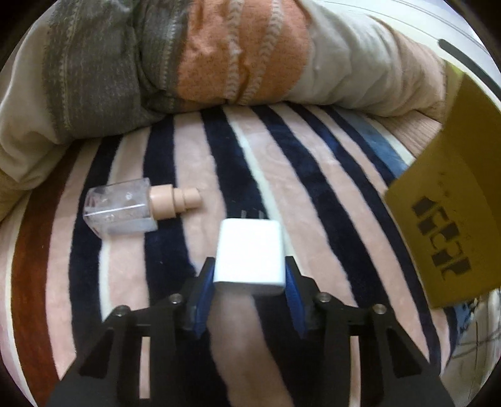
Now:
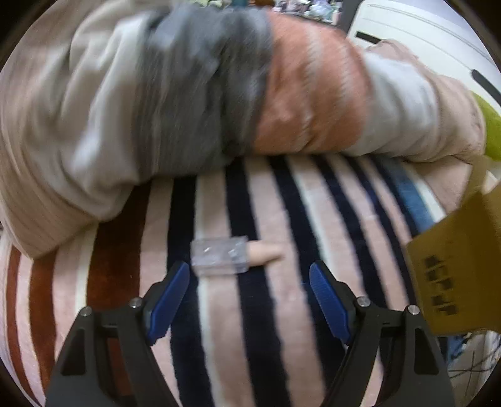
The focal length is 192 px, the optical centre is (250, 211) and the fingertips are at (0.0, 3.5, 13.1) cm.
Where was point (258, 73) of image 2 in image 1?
[177, 15]
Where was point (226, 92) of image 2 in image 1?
[142, 38]
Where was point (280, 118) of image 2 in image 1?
[202, 52]
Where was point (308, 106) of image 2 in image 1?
[235, 40]
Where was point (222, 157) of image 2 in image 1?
[145, 111]
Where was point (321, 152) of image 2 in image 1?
[262, 100]
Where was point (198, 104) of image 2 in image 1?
[109, 45]
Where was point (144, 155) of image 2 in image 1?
[57, 105]
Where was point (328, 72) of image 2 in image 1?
[255, 3]
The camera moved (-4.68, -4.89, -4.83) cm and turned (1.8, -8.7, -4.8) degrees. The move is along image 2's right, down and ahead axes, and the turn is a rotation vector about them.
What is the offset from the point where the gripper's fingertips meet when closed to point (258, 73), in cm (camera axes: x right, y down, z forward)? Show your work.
Match in image 1: (177, 15)
Lens distortion: too large to triangulate
Depth by eye: about 16.0 cm
Right of the camera: about 0.8 cm
Down from the camera: about -14.1 cm
Offset = (right, down, depth) - fingertips = (0.8, -14.1, 16.0) - (0.0, 3.5, 13.1) = (0.8, -17.6, 2.9) cm
Between the fingers? no
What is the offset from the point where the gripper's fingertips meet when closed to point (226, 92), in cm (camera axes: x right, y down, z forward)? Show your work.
Match in image 1: (142, 38)
Lens distortion: too large to triangulate
Depth by eye: about 16.5 cm
Right of the camera: about -2.4 cm
Down from the camera: about -11.9 cm
Offset = (right, down, depth) - fingertips = (-2.4, -11.9, 16.5) - (0.0, 3.5, 13.1) = (-2.4, -15.4, 3.4) cm
Between the fingers? no
